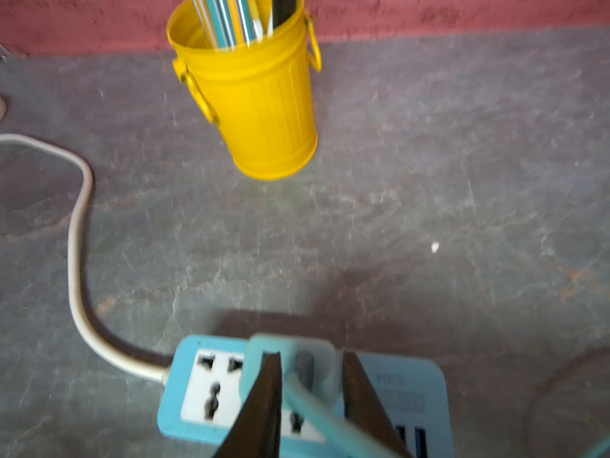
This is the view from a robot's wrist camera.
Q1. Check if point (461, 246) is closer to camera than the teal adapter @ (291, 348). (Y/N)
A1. N

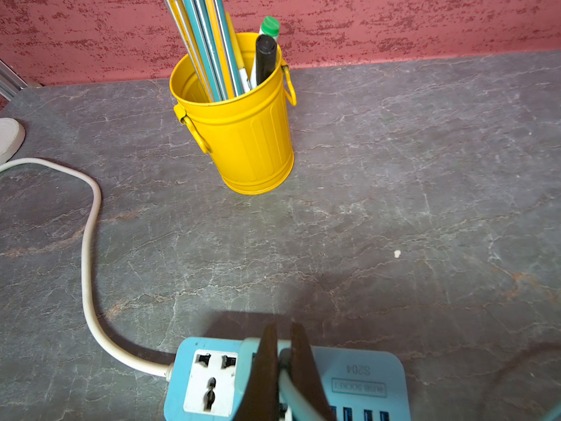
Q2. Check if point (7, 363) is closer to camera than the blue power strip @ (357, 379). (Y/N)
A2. N

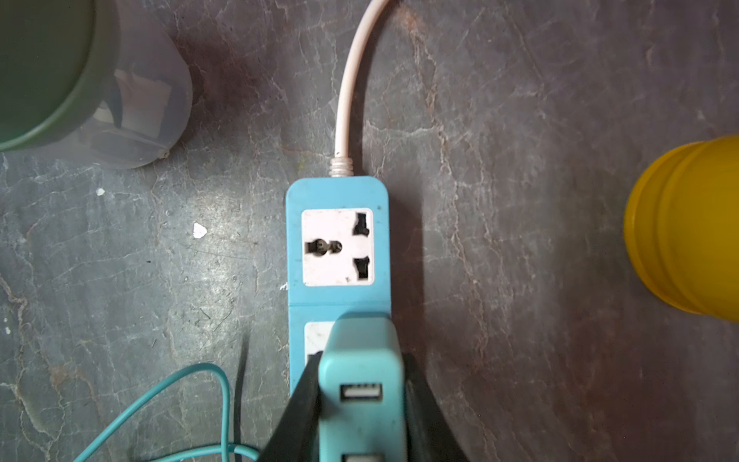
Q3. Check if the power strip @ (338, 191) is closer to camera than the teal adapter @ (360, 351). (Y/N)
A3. N

